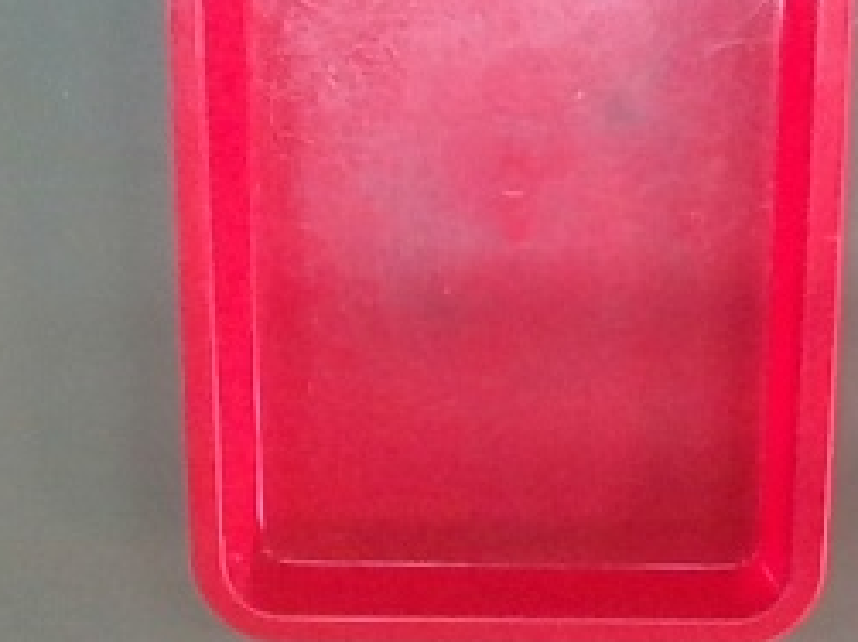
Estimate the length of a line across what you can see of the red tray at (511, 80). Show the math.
True size ≈ 26.2 cm
Opposite edges: (178, 230), (838, 239)
Size in the image = √((838 - 178)² + (239 - 230)²) = 660 px
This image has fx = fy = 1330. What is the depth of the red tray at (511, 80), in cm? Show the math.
Depth = focal length × true size / size in the image = 1330 × 26.2 / 660 = 52.8 cm
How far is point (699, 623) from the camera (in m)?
0.556
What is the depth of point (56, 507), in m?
0.576
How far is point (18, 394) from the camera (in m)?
0.568
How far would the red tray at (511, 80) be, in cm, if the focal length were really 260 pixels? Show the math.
Depth = focal length × true size / size in the image = 260 × 26.2 / 660 = 10.3 cm
